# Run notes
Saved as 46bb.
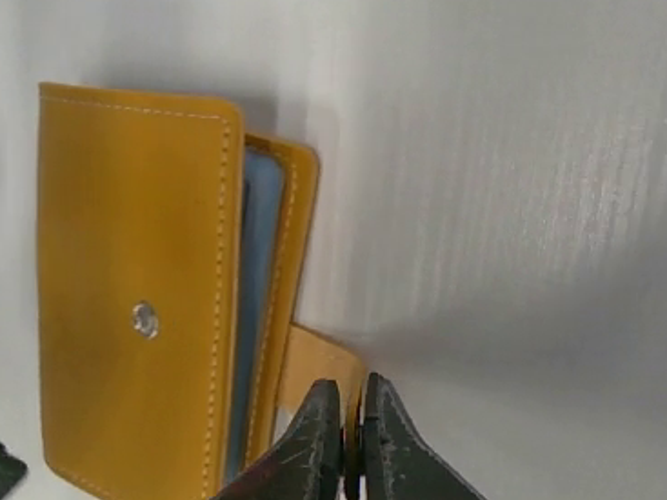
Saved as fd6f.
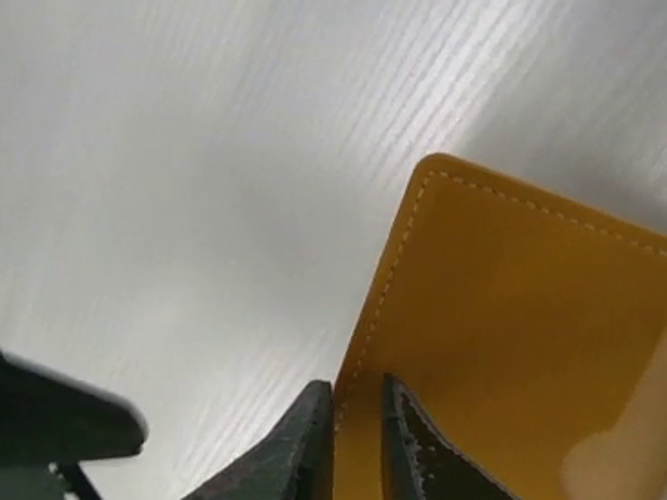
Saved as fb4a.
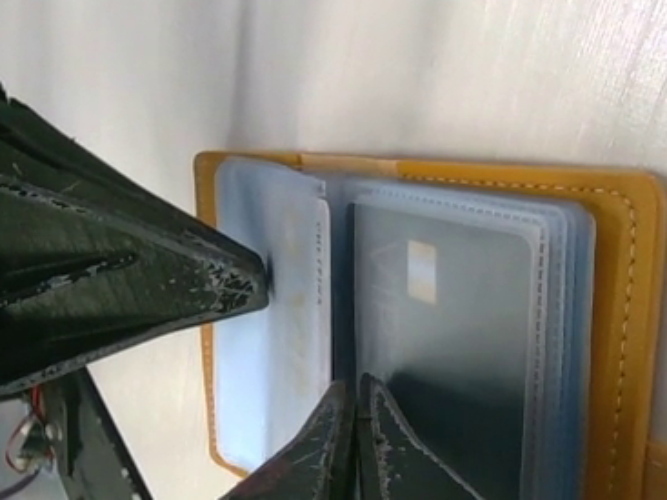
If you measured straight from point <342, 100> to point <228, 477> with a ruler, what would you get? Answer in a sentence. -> Point <342, 100> and point <228, 477> sit about 6.0 inches from each other.
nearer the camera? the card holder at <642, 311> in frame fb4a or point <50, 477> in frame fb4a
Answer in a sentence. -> Of point <50, 477> in frame fb4a and the card holder at <642, 311> in frame fb4a, the one nearer the lens is the card holder at <642, 311> in frame fb4a.
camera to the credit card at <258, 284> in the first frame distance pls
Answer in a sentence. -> The camera depth at the credit card at <258, 284> in the first frame is 6.2 inches.
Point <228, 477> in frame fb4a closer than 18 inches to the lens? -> Yes
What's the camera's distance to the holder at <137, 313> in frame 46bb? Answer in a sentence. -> By my estimate, the holder at <137, 313> in frame 46bb is 6.6 inches from the camera.
